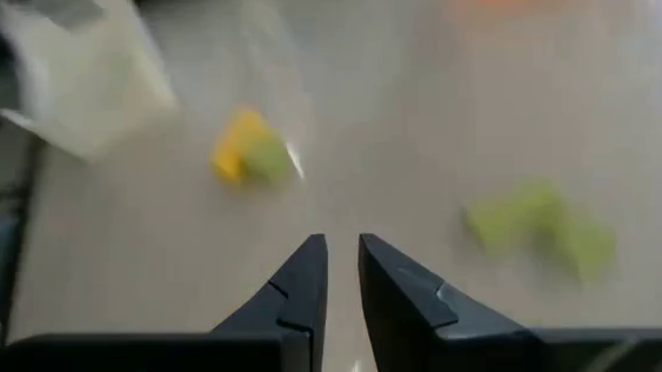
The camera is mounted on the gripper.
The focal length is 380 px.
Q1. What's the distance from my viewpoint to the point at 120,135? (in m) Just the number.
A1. 0.392

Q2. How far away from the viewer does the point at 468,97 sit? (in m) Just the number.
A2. 0.321

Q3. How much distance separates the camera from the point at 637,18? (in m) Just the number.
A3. 0.318

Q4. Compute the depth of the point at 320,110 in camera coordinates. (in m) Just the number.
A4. 0.351

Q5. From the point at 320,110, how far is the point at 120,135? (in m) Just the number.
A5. 0.218

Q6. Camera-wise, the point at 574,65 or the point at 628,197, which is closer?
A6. point at 628,197

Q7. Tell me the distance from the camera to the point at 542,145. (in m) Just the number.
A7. 0.287

